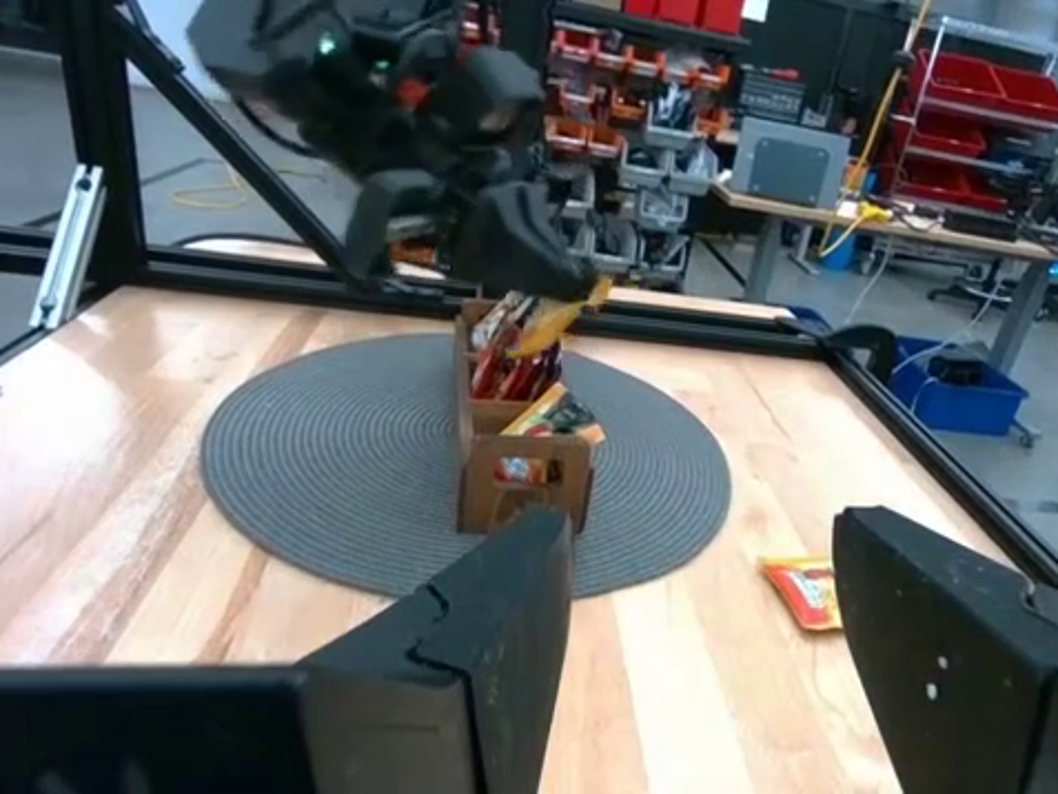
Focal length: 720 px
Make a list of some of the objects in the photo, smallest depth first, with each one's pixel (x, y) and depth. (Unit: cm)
- cardboard box: [486, 504]; 43.9 cm
- orange snack packet: [806, 584]; 43.9 cm
- round gray mat: [342, 462]; 46.8 cm
- blue plastic bin: [992, 406]; 252.1 cm
- red plastic bin: [970, 80]; 340.7 cm
- red plastic bin: [934, 131]; 346.8 cm

